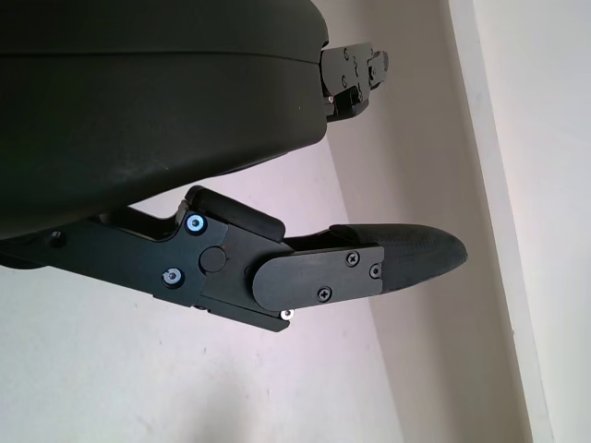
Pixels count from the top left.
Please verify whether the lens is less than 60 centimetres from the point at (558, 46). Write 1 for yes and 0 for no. 1
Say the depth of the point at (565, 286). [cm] Somewhere near 43 centimetres.
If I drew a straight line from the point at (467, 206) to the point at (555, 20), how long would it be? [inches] It's about 8 inches.
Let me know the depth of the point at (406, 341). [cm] Its depth is about 53 centimetres.
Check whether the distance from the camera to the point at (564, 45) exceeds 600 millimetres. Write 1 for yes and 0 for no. 0
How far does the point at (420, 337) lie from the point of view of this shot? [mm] The camera is 519 millimetres from the point at (420, 337).
